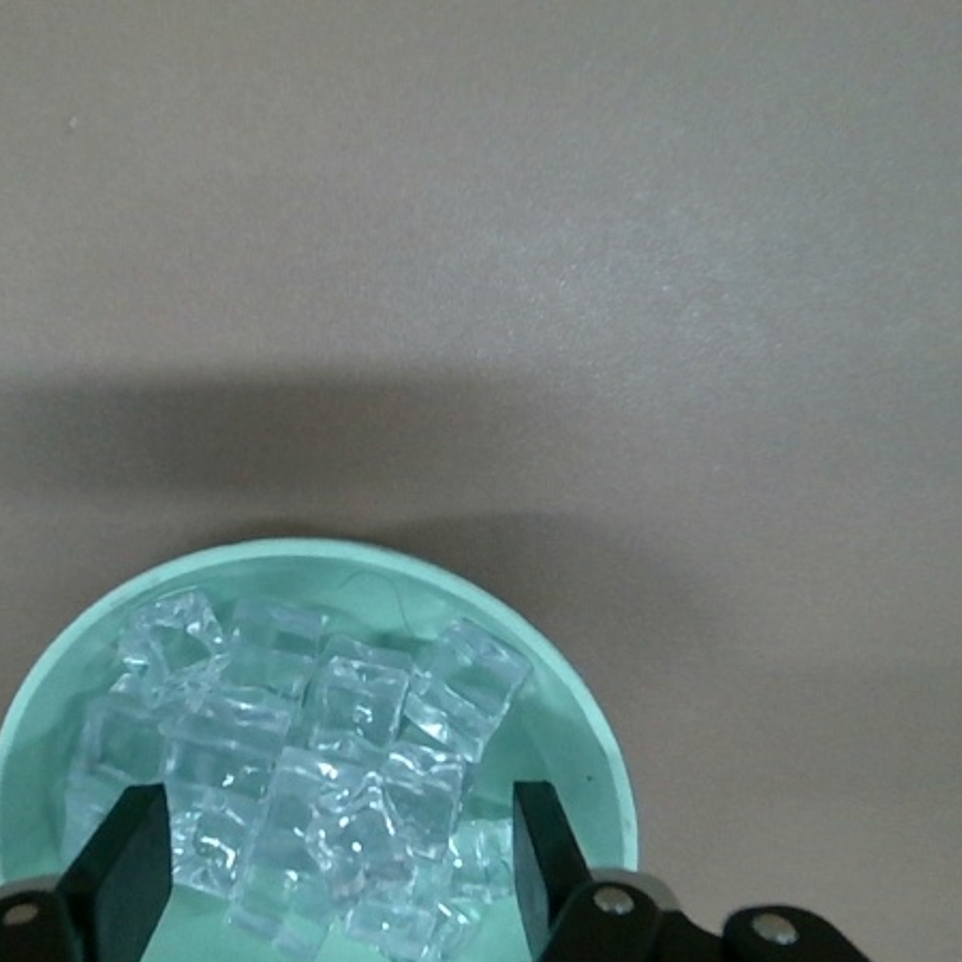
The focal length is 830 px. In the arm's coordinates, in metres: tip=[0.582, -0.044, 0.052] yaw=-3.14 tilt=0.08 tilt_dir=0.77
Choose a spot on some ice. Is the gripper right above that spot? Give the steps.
Ice: at (458, 704)
Going straight down, the gripper lands at: (355, 744)
Offset right in the picture ≈ 0.025 m
Offset up in the picture ≈ 0.010 m
Picture right, in the arm's axes = (cos(yaw), sin(yaw)) = (cos(-3.14), sin(-3.14)) = (-1.000, -0.002)
Picture up, in the arm's axes = (-sin(yaw), cos(yaw)) = (0.002, -1.000)
Move = offset right × picture right + offset up × picture up = 0.025 × (-1.000, -0.002) + 0.010 × (0.002, -1.000) = (-0.025, -0.010) m
New position = tip + move = (0.582, -0.044) + (-0.025, -0.010) = (0.557, -0.054) m
Length of the move = √((-0.025)² + (-0.010)²) = 0.027 m
Lined up (within 0.02 m)? 0.027 ≥ 0.02, so no
